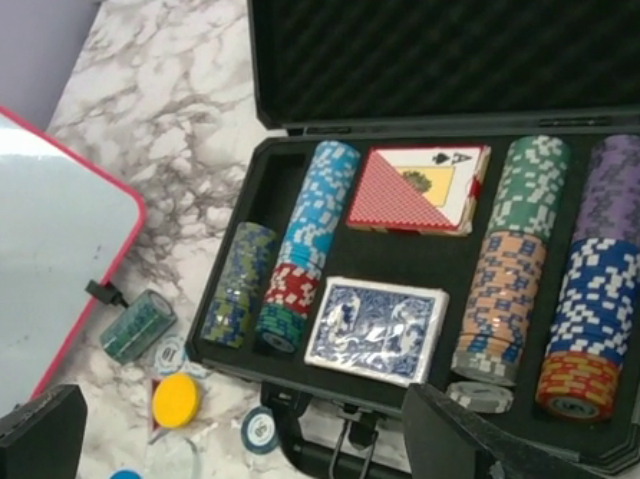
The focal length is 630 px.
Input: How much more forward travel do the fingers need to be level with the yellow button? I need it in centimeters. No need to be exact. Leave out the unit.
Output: 22
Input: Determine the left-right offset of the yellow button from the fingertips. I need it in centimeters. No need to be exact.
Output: 8 to the left
